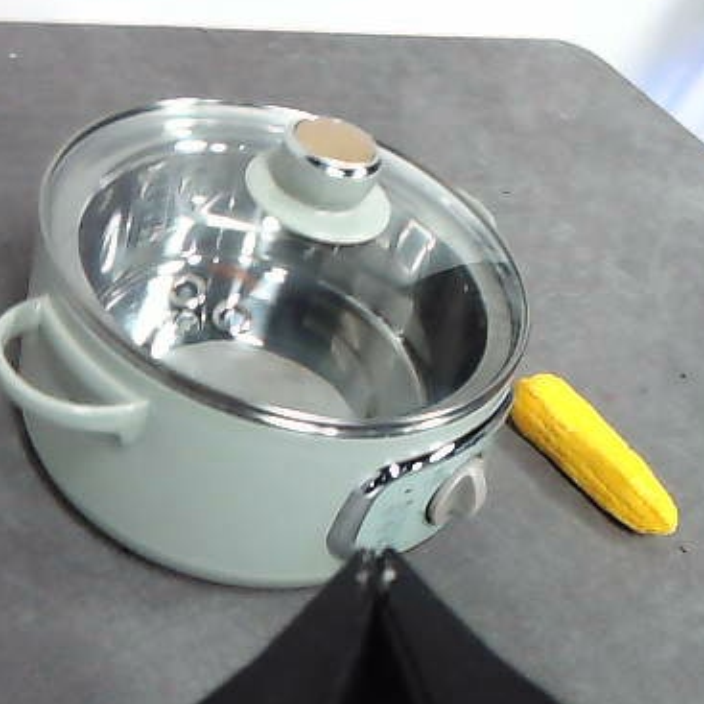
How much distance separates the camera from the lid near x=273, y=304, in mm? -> 526 millimeters
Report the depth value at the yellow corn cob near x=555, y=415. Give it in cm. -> 55.5 centimeters
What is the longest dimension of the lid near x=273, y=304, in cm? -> 23.0 centimeters
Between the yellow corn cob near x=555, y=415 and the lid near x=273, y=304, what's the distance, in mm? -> 191 millimeters
